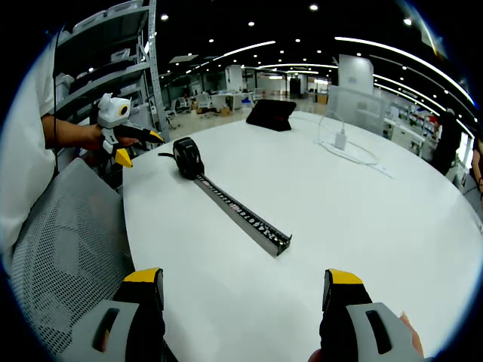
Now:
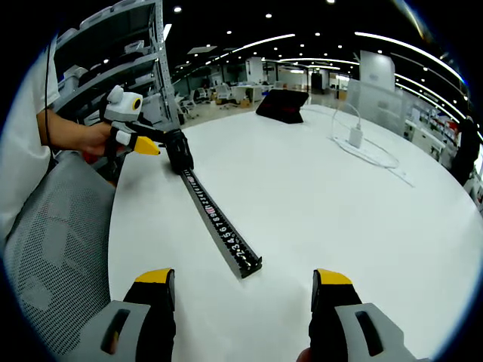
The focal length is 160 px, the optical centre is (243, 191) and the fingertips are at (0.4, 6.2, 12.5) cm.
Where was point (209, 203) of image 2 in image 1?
[231, 201]
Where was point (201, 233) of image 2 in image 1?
[231, 228]
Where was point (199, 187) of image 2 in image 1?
[216, 189]
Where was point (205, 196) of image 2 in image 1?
[225, 196]
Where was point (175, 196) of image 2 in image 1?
[193, 199]
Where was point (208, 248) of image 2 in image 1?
[238, 243]
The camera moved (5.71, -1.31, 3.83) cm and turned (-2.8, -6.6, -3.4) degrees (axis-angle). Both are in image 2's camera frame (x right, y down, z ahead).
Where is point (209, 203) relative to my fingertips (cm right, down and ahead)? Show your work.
Match in image 1: (231, 201)
Lens distortion: small
Corrected for the turn = (231, 201) rotated by (2.8, 6.6, 3.4) degrees = (249, 193)
Shift in x = 249 - 209 = 40 px
Pixels from centre = 249 - 243 = 6 px
Depth = (focal length * move right - pixels from centre * move ahead) / shift = (160 * 5.71 - 6 * 3.83) / 40 = (913.6 - 22.98) / 40 = 890.62 / 40 = 22.3 cm
Right of the camera ~ -4.9 cm
Down from the camera ~ 1.7 cm
Offset = (right, down, depth) - fingertips = (-4.9, 1.7, 22.3) - (0.4, 6.2, 12.5) = (-5.3, -4.5, 9.8) cm
Between the fingers? no
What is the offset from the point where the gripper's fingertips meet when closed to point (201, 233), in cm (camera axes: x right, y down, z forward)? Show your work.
Match in image 1: (231, 228)
Lens distortion: small
Corrected for the turn = (231, 228) rotated by (2.8, 6.6, 3.4) degrees = (248, 220)
Shift in x = 248 - 201 = 47 px
Pixels from centre = 248 - 243 = 5 px
Depth = (focal length * move right - pixels from centre * move ahead) / shift = (160 * 5.71 - 5 * 3.83) / 47 = (913.6 - 19.15) / 47 = 894.45 / 47 = 19.0 cm
Right of the camera ~ -5.3 cm
Down from the camera ~ 5.3 cm
Offset = (right, down, depth) - fingertips = (-5.3, 5.3, 19.0) - (0.4, 6.2, 12.5) = (-5.7, -0.9, 6.5) cm
Between the fingers? no
